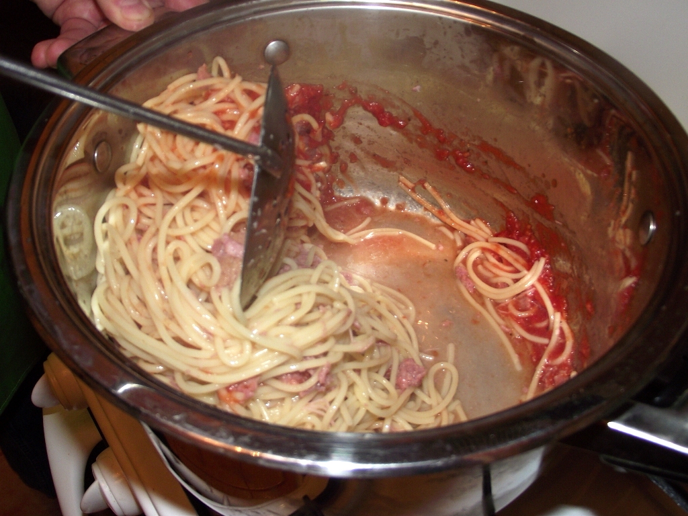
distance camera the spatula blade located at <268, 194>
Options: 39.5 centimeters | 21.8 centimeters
39.5 centimeters
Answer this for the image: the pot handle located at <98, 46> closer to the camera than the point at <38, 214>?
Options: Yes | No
No
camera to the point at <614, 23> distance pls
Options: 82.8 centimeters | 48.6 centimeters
48.6 centimeters
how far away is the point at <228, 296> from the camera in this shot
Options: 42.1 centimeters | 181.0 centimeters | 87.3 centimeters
42.1 centimeters
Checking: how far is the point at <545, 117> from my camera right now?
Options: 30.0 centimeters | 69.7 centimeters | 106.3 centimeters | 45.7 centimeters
45.7 centimeters
